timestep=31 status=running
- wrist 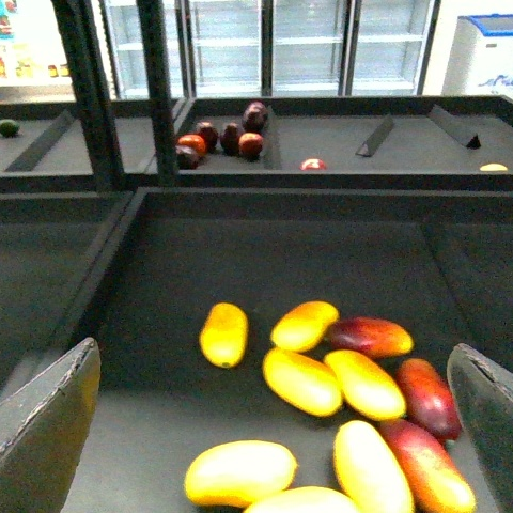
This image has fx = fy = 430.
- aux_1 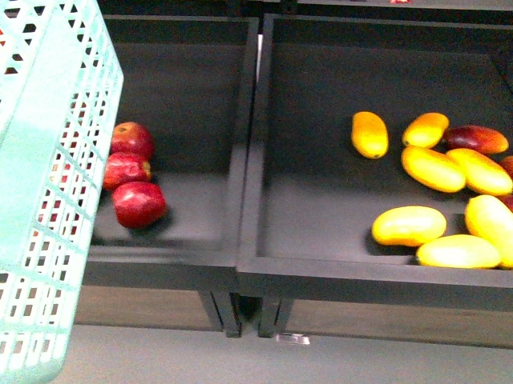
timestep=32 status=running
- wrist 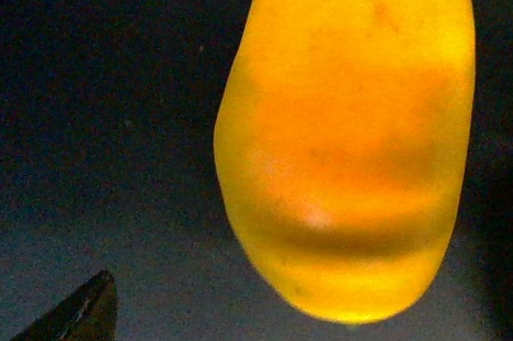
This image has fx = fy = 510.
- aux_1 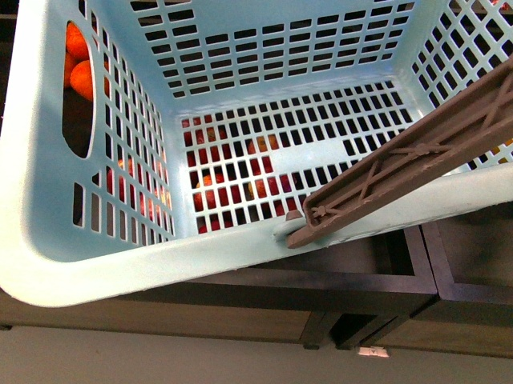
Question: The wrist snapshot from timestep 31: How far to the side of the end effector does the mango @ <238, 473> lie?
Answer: left by 0.3 in

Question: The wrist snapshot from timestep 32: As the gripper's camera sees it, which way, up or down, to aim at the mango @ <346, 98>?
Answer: up

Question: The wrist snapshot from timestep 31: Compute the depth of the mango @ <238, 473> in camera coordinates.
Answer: ~17.3 in

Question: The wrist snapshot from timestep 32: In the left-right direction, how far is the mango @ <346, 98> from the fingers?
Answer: right by 0.2 in

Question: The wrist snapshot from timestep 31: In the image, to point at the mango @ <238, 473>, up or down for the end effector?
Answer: down

